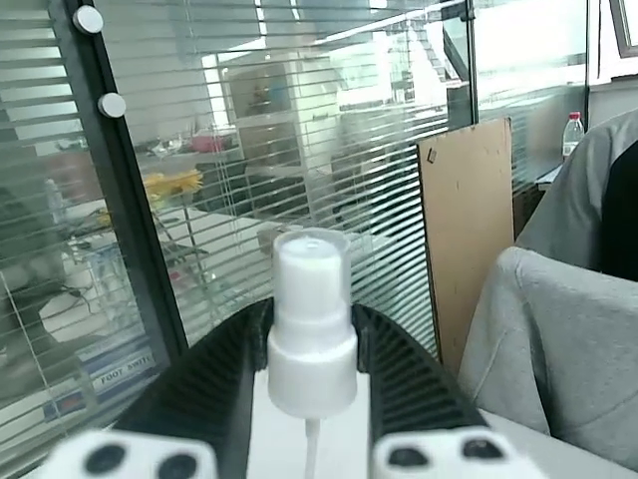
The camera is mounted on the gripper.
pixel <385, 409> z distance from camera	0.09 m
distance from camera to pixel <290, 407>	0.12 m
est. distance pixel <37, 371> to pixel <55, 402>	0.05 m
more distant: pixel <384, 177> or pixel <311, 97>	pixel <384, 177>
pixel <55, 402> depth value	0.60 m
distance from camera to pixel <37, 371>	0.58 m
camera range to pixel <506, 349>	0.50 m
